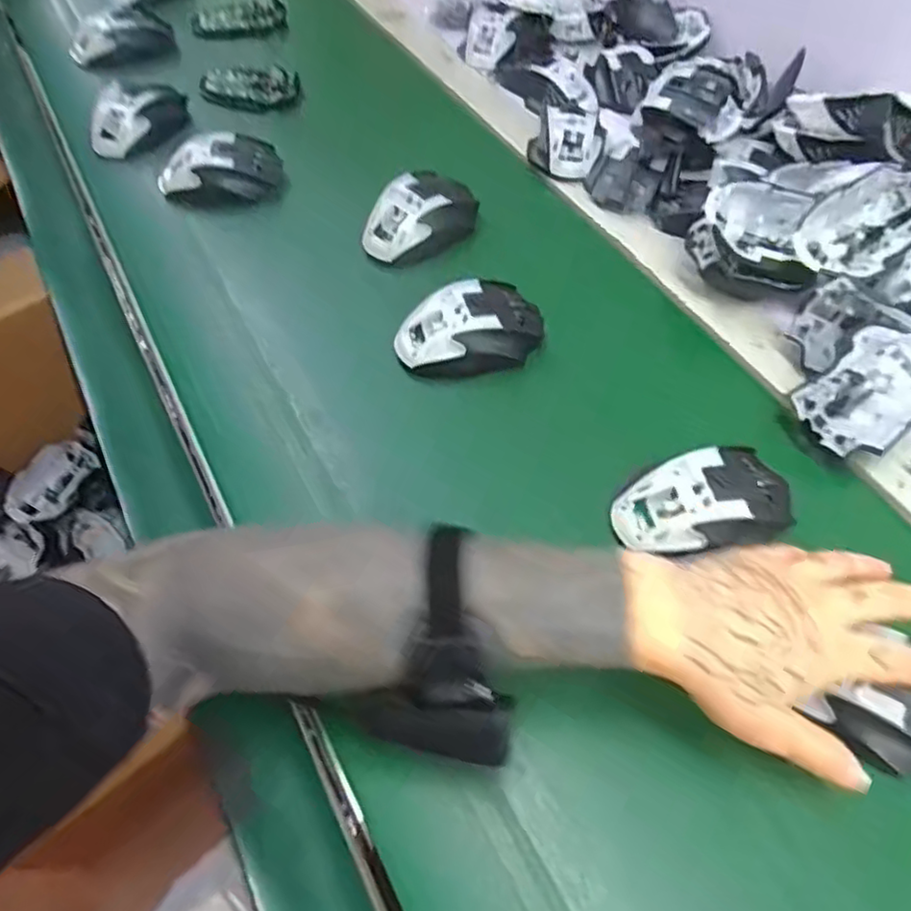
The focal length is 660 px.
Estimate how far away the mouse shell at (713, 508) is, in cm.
42.8
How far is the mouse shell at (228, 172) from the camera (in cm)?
63.4
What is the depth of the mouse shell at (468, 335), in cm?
52.2
